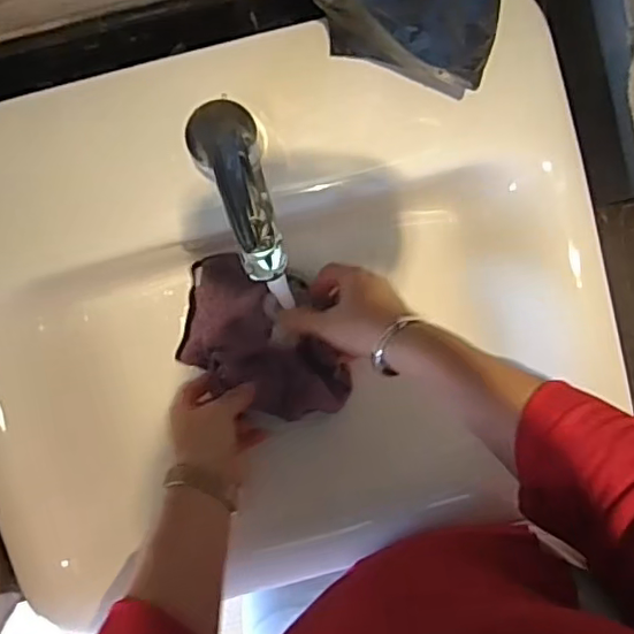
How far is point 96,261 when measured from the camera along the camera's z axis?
60.3cm

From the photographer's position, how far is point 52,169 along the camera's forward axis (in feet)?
1.899

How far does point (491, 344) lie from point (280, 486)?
0.238 m

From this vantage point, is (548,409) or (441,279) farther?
(441,279)

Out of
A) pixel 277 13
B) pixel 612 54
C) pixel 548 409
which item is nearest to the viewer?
pixel 548 409

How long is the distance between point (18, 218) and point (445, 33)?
37.4cm

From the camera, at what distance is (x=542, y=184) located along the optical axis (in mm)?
559

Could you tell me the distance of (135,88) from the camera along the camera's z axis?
0.585m

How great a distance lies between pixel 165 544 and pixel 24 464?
0.175 meters

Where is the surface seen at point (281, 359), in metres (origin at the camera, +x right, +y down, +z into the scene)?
(-0.032, 0.040, 0.606)

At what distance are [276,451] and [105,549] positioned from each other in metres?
0.168

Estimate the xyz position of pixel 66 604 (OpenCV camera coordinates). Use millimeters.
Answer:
(-206, 238, 538)

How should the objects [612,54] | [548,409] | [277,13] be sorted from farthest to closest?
[277,13] > [612,54] > [548,409]

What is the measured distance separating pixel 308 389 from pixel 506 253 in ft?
0.717

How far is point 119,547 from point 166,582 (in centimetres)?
14.0

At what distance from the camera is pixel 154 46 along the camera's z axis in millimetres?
571

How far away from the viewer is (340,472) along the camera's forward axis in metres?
0.605

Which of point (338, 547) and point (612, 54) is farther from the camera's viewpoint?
point (338, 547)

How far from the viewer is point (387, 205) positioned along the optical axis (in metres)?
0.633

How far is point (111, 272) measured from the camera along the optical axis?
0.608 metres

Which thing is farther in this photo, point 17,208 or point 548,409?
point 17,208

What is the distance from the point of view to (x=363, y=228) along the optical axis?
0.643 meters

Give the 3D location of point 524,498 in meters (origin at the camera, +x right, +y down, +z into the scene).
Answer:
(0.141, 0.124, 0.437)
